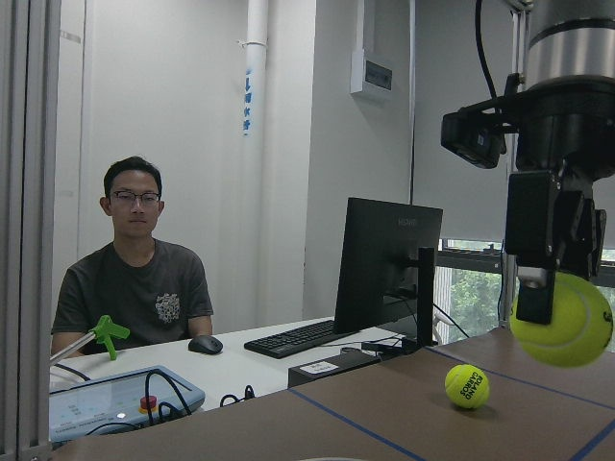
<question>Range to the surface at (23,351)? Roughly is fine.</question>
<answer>I'd say 49 cm.</answer>
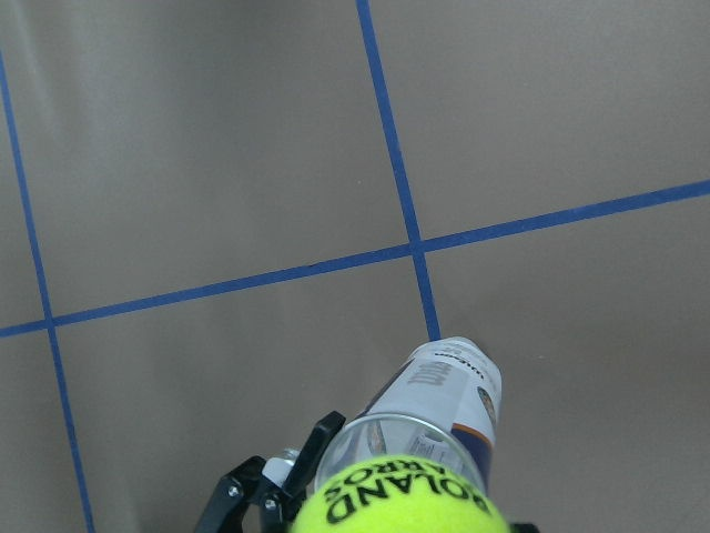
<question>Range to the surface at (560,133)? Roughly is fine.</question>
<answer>I'd say 38 cm.</answer>
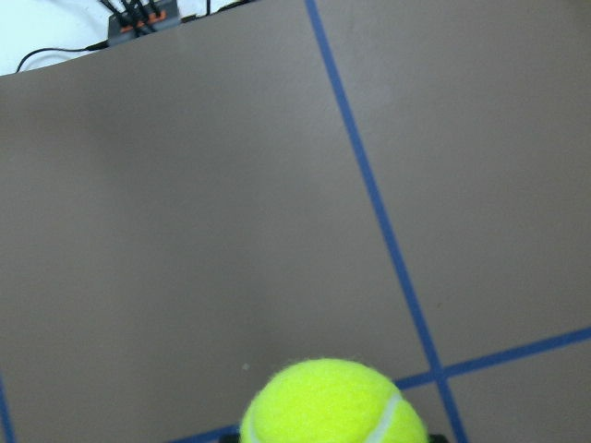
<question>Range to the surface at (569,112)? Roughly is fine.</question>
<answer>I'd say 38 cm.</answer>
